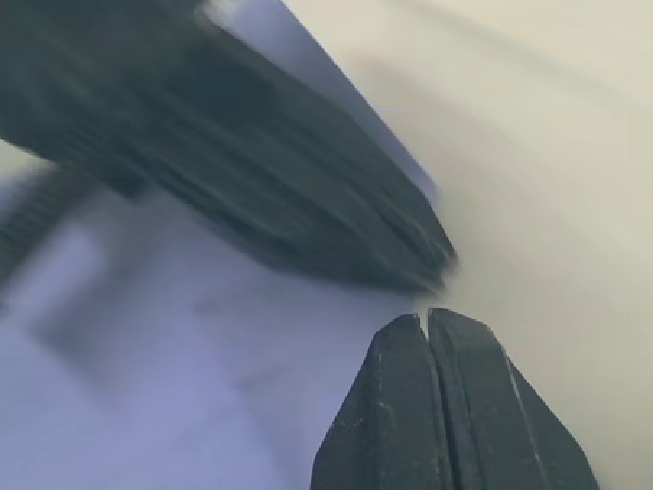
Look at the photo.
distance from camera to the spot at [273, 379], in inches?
About 4.3in
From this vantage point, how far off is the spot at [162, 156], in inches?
About 4.4in
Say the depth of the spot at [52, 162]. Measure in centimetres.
About 11.5cm
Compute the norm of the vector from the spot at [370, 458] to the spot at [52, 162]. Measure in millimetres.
About 89mm
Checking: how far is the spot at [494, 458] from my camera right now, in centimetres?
About 5.9cm
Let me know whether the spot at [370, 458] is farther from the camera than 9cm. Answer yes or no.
No
